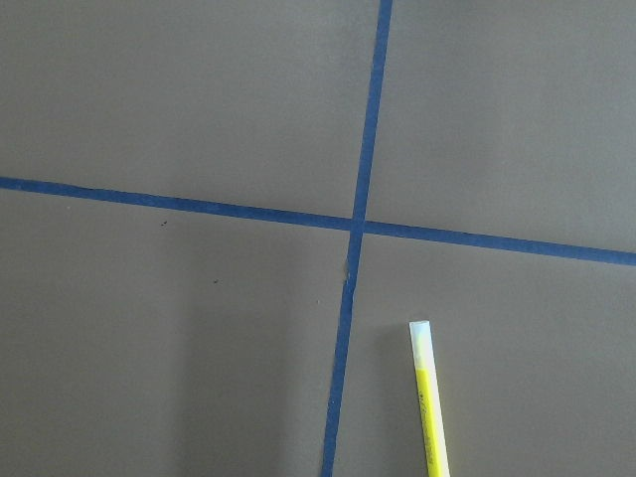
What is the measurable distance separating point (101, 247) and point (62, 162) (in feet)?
0.266

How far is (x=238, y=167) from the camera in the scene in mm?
382

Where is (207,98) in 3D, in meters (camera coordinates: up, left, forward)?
(0.116, 0.094, 0.385)

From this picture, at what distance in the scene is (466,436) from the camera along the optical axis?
36.5cm

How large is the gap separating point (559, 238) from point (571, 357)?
0.095m

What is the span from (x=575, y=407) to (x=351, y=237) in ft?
0.730

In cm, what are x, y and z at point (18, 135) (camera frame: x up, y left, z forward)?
(8.7, 25.8, 39.2)

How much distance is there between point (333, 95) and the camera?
1.246 ft

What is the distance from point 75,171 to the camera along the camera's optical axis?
388 mm

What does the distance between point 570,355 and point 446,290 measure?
4.31 inches

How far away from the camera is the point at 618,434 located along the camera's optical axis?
35.9 cm

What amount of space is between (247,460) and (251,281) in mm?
145

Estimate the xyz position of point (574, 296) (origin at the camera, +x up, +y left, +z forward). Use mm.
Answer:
(-47, -203, 365)

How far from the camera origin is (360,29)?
0.380 meters

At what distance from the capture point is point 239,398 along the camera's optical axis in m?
0.375

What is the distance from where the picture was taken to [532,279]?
0.367 meters

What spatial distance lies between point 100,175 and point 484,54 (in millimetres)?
334

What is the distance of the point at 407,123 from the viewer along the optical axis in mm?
376
